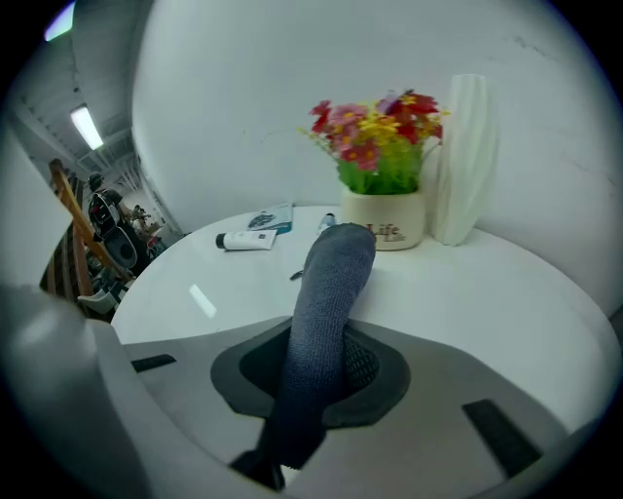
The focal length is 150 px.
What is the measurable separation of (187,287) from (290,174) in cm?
32.5

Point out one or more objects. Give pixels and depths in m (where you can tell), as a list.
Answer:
- cream flower pot [382, 219]: 0.168 m
- table [506, 283]
- white tube [245, 240]: 0.261 m
- booklet [270, 219]: 0.336 m

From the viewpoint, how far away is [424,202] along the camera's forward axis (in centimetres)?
15.4

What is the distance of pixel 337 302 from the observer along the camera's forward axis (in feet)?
0.28

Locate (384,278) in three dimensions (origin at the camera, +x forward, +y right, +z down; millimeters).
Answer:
(163, 84, 37)

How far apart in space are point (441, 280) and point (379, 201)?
120 mm

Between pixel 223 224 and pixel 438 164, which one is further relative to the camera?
pixel 223 224

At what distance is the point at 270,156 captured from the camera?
0.32 meters

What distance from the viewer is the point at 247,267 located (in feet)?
0.76

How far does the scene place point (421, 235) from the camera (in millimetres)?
176

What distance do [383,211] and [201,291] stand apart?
300mm

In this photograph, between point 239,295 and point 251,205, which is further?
point 251,205

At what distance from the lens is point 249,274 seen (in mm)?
217

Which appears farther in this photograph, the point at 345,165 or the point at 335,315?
the point at 345,165

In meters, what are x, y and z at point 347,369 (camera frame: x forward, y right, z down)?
(0.073, 0.020, 0.074)

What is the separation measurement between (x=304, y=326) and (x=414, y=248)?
186 millimetres

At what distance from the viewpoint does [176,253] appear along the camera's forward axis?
34.3 centimetres

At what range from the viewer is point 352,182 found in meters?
0.18
